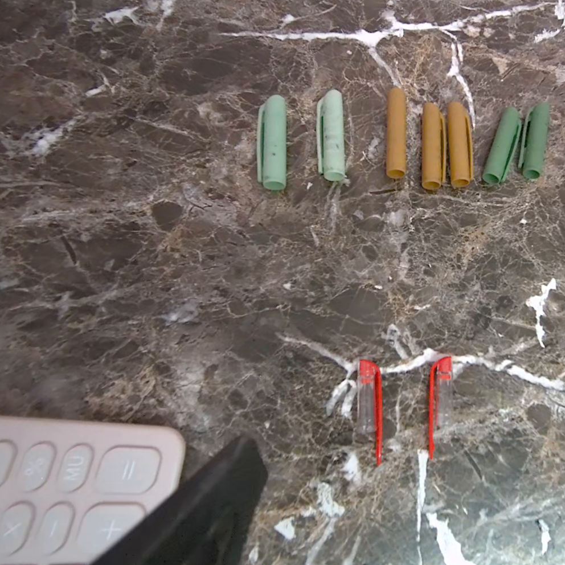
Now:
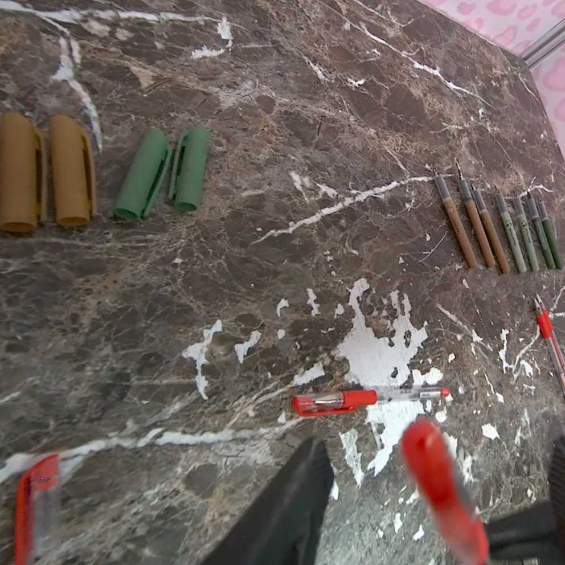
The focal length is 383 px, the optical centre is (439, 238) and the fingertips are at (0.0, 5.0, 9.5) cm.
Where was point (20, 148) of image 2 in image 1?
[432, 129]
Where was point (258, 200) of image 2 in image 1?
out of view
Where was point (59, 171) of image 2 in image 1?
[452, 144]
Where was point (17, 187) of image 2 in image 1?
[431, 157]
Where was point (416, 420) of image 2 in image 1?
out of view
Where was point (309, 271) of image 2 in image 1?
out of view
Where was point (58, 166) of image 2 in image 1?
[452, 141]
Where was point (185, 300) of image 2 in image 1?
[528, 256]
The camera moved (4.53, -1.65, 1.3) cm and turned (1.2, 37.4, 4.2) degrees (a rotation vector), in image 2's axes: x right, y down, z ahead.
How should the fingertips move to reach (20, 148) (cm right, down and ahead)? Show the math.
Match in image 1: (432, 129)
Lens distortion: small
Without the rotation = (432, 129) rotated by (-1.2, -37.4, -4.2) degrees = (125, 120)
Disparity in x = 125 − 20 = 105 px
Pixels from centre = 125 − 439 = -314 px
Depth = (focal length × move right − pixels from centre × move ahead) ÷ disparity = (383 × 4.53 − (-314) × 1.3) ÷ 105 = (1734.99 − (-408.2)) ÷ 105 = 2143.19 ÷ 105 = 20.4 cm
Right of the camera ≈ -22.4 cm
Down from the camera ≈ -4.5 cm
Offset = (right, down, depth) − fingertips = (-22.4, -4.5, 20.4) − (0.0, 5.0, 9.5) = (-22.4, -9.5, 10.9) cm
Would the fingertips close on that exact spot? no
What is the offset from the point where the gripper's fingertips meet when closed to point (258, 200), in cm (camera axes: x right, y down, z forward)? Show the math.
Match in image 1: out of view, so can't triangulate
Estimated depth ≈ 29.1 cm
Right of the camera ≈ -13.7 cm
Down from the camera ≈ -2.7 cm
Offset = (right, down, depth) − fingertips = (-13.7, -2.7, 29.1) − (0.0, 5.0, 9.5) = (-13.7, -7.7, 19.6) cm
Would the fingertips close on that exact spot? no
